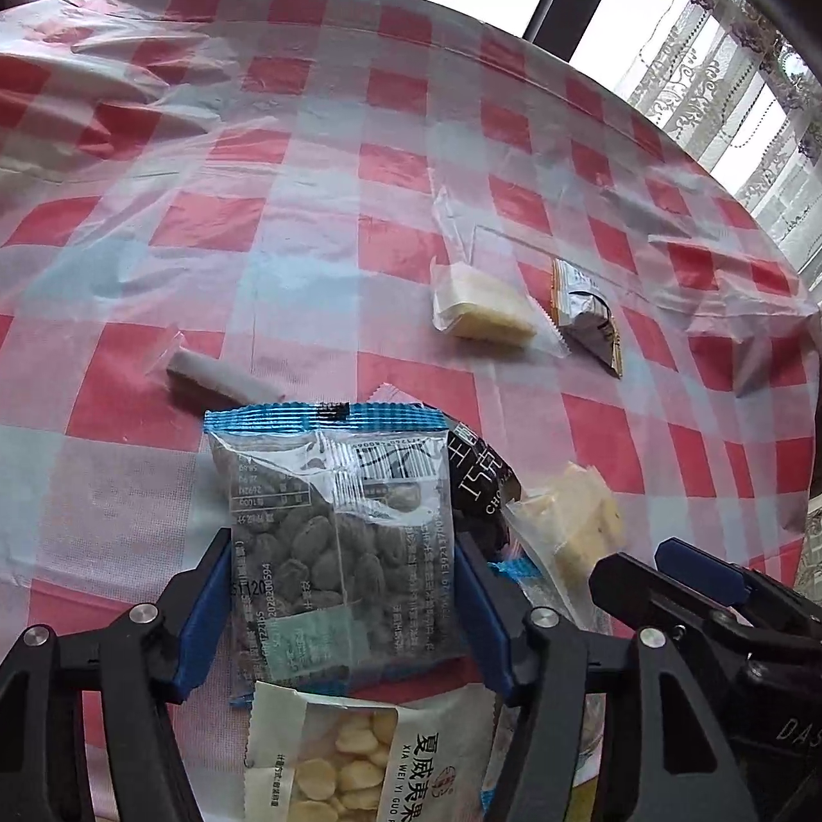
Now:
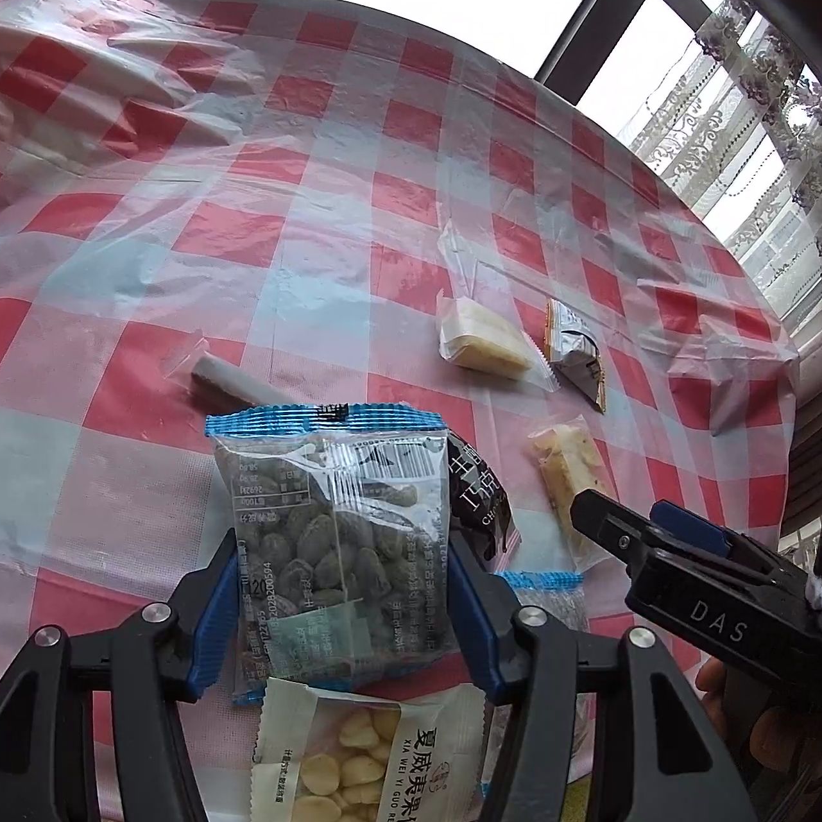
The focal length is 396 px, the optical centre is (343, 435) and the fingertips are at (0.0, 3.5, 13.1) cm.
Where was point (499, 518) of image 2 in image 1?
[505, 499]
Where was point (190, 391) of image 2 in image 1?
[169, 388]
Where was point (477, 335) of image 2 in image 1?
[474, 302]
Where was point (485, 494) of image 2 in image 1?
[486, 479]
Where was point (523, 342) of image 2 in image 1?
[528, 307]
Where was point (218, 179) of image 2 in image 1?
[197, 168]
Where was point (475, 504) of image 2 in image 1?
[476, 492]
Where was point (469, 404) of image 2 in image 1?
[470, 377]
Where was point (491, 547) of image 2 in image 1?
[500, 536]
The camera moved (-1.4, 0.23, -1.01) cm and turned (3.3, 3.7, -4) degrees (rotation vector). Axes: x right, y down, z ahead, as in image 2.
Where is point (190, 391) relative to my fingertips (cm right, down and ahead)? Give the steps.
Match in image 1: (169, 388)
Lens distortion: too large to triangulate
Depth by eye ≈ 14.9 cm
Right of the camera ≈ -6.1 cm
Down from the camera ≈ -1.7 cm
From the fingertips = (right, down, depth) − fingertips = (-6.1, -1.7, 14.9) − (0.0, 3.5, 13.1) = (-6.1, -5.2, 1.8) cm
Would closing now pinch that exact spot? no
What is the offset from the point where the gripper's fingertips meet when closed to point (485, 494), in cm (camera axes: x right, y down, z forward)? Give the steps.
Match in image 1: (486, 479)
Lens distortion: small
Corrected for the turn = (486, 479) rotated by (-3.3, -3.7, 4) degrees = (455, 510)
Parallax in x = 455 − 485 = -30 px
Pixels from centre = 455 − 343 = 112 px
Depth = (focal length × move right − pixels from centre × move ahead) / parallax = (396 × (-1.4) − 112 × (-1.01)) / (-30) = (-554.4 − (-113.12)) / (-30) = -441.28 / (-30) = 14.7 cm
Right of the camera ≈ 5.6 cm
Down from the camera ≈ 2.3 cm
From the fingertips = (right, down, depth) − fingertips = (5.6, 2.3, 14.7) − (0.0, 3.5, 13.1) = (5.6, -1.2, 1.6) cm
Would closing now pinch that exact spot? no
